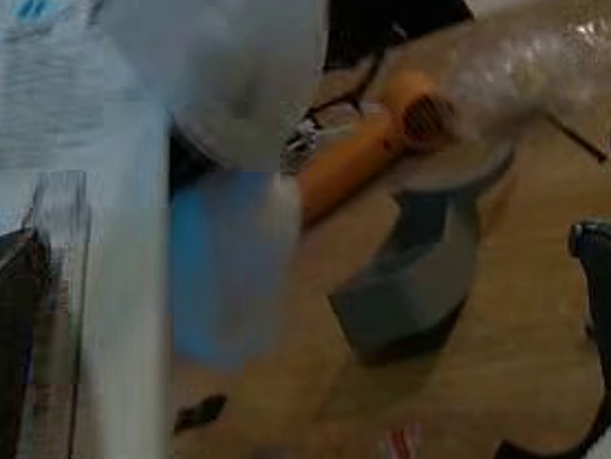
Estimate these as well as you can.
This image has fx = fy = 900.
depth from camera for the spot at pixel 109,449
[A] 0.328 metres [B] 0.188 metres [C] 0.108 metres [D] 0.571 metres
C
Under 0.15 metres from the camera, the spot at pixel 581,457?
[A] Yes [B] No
B
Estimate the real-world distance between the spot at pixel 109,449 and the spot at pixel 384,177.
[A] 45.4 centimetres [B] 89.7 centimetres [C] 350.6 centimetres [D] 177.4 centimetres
A
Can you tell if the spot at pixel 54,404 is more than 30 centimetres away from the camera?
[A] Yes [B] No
B
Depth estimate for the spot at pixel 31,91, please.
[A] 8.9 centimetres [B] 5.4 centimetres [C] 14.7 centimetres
C
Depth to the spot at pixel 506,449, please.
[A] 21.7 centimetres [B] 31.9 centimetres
B
